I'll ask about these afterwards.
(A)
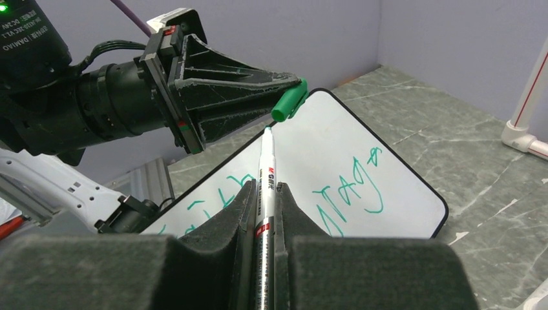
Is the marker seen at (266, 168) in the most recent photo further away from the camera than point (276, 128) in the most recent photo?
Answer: nope
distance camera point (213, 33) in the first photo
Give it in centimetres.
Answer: Point (213, 33) in the first photo sits about 62.7 cm away.
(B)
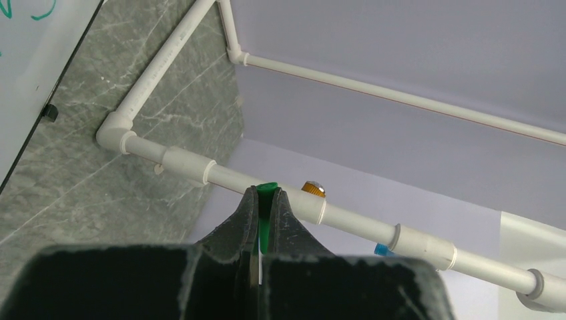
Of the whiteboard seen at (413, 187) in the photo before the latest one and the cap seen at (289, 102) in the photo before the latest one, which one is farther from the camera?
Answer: Looks like the whiteboard.
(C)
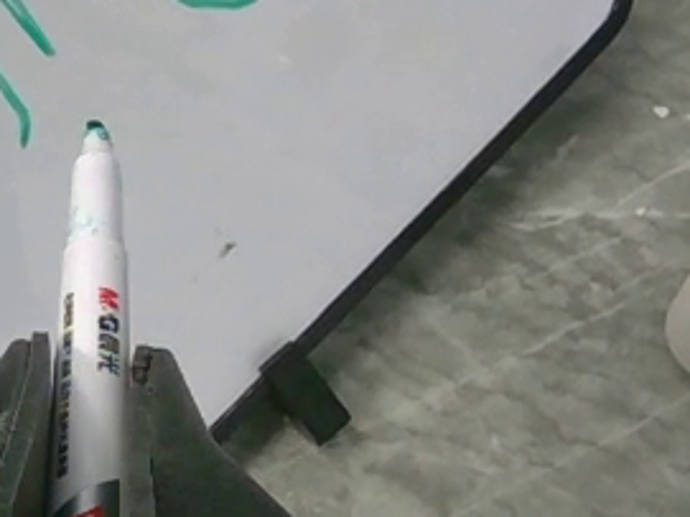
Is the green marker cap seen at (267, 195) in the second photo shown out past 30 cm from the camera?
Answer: nope
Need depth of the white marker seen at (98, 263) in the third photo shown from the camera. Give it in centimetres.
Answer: 15.2 cm, roughly.
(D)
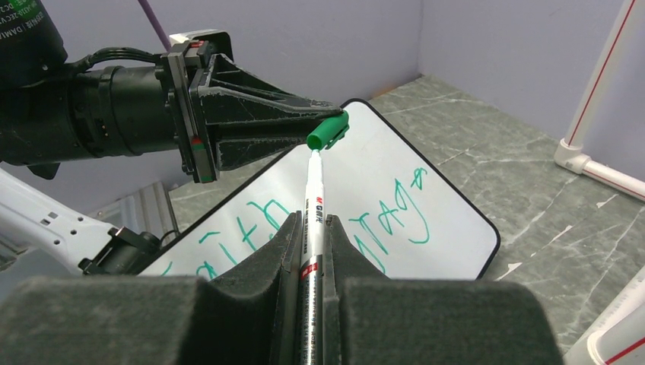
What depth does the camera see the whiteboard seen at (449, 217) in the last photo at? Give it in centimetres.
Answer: Depth: 45.5 cm.
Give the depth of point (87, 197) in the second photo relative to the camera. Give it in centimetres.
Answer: Approximately 41.2 cm.
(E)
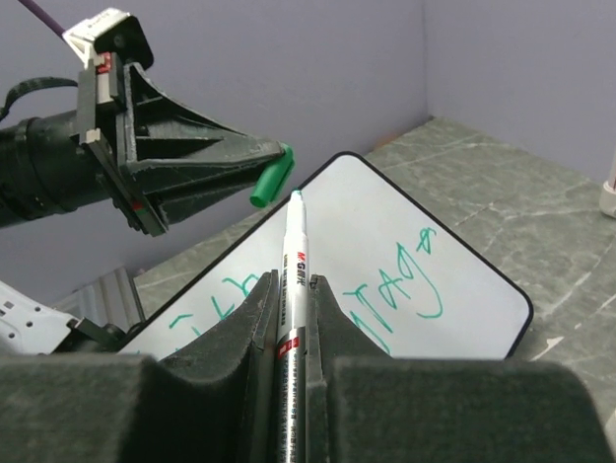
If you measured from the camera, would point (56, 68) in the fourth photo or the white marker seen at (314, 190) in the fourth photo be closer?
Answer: It's the white marker seen at (314, 190) in the fourth photo.
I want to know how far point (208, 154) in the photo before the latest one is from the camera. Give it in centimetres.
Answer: Somewhere near 20.0 cm.
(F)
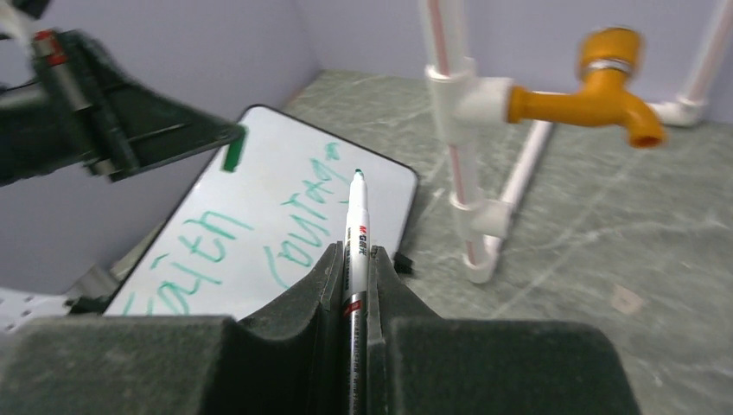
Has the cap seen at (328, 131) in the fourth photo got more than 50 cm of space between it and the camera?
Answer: nope
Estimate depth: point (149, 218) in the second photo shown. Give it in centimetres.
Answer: Depth: 58.9 cm.
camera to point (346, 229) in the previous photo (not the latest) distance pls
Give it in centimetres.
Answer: I'd say 48.5 cm.
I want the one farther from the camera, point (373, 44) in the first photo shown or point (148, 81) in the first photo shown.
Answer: I'd go with point (373, 44) in the first photo shown.
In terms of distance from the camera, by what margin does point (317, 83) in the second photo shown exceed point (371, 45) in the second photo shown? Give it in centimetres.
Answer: Roughly 13.4 cm farther from the camera.
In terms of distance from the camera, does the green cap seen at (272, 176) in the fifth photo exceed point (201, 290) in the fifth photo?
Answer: nope
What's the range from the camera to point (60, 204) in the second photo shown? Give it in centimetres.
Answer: The camera is 37.2 cm from point (60, 204) in the second photo shown.
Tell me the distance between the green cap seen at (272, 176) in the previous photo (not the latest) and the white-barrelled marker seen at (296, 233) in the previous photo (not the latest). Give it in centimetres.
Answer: Roughly 8.8 cm in a straight line.
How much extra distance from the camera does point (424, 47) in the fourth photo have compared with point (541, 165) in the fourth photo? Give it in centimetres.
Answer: 25.4 cm more distance.
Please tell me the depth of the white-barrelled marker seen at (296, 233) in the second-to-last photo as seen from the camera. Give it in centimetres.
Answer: 16.2 cm.
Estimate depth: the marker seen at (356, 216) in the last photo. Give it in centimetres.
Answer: 15.8 cm from the camera.
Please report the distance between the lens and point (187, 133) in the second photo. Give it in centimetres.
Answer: Looks like 63.7 cm.
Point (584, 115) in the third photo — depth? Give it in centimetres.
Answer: It's roughly 38.4 cm from the lens.
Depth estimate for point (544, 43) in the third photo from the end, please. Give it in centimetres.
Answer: Roughly 57.9 cm.
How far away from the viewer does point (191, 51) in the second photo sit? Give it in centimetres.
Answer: About 55.9 cm.
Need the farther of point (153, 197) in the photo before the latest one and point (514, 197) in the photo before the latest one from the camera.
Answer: Point (514, 197) in the photo before the latest one is deeper.
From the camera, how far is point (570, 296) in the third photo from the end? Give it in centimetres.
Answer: Estimated at 42.9 cm.
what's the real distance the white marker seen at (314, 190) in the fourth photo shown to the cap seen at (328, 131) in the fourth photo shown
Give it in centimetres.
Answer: The distance is about 5.1 cm.
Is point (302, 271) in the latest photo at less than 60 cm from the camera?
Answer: yep
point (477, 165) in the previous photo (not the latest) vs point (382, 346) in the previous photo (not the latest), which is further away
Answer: The more distant is point (477, 165) in the previous photo (not the latest).
